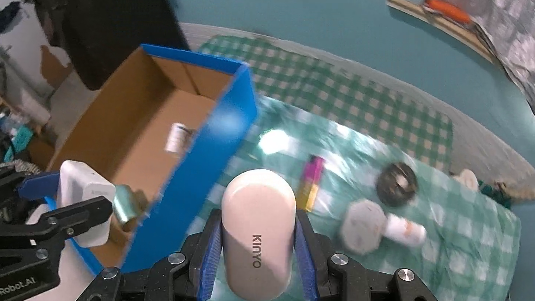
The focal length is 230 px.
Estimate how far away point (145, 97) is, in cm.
38.5
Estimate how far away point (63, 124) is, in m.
1.514
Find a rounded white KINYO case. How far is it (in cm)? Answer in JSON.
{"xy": [256, 234], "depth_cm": 10.2}
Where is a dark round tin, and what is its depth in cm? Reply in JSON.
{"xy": [396, 183], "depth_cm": 25.6}
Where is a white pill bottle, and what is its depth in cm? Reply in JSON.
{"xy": [406, 232], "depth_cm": 22.4}
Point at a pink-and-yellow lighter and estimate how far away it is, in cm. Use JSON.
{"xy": [311, 186], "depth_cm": 28.9}
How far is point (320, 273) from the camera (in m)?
0.070
